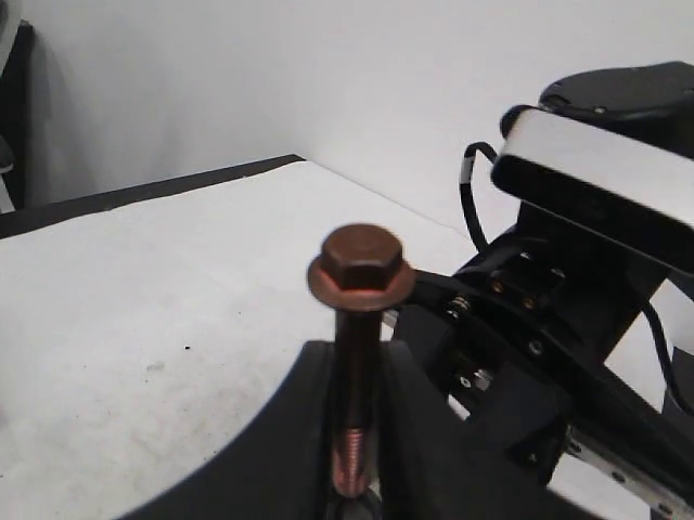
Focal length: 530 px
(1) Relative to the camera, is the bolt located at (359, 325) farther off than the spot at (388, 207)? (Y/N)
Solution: N
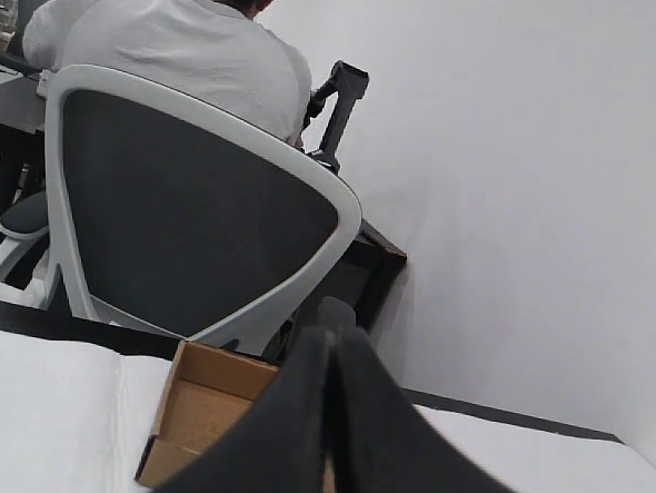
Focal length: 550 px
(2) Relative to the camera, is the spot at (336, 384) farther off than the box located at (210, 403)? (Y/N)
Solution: N
